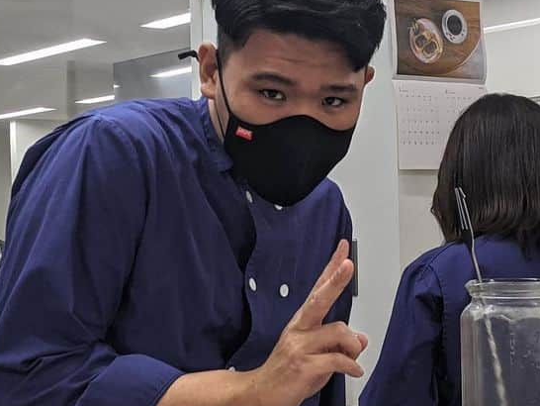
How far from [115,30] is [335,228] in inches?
74.3

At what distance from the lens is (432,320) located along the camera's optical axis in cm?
169

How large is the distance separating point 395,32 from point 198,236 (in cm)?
158

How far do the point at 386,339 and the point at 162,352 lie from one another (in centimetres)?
55

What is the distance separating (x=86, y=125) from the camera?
1.28 metres

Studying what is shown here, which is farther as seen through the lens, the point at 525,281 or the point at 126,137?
the point at 126,137

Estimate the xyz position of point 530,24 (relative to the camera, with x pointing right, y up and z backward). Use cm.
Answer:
(139, 95, -581)

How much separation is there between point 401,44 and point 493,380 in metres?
1.83

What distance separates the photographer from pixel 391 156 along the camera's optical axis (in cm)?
276

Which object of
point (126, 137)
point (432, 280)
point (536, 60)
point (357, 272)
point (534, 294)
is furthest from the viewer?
point (536, 60)

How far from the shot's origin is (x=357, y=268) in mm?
2816

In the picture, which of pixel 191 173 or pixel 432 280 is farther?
pixel 432 280

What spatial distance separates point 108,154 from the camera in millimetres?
1247

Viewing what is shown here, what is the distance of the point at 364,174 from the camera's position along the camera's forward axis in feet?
9.31

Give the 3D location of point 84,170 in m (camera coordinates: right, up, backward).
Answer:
(-0.21, 0.04, -1.23)

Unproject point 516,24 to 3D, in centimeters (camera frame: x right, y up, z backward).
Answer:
(130, 94, -575)

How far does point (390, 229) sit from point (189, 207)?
1510mm

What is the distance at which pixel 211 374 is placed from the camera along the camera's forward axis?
1146 millimetres

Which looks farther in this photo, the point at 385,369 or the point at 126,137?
the point at 385,369

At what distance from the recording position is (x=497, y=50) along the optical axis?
5.99m

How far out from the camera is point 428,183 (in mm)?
2798

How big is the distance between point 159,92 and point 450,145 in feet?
5.29

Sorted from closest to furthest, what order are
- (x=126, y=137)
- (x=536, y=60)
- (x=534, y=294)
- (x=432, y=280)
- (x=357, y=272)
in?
(x=534, y=294)
(x=126, y=137)
(x=432, y=280)
(x=357, y=272)
(x=536, y=60)
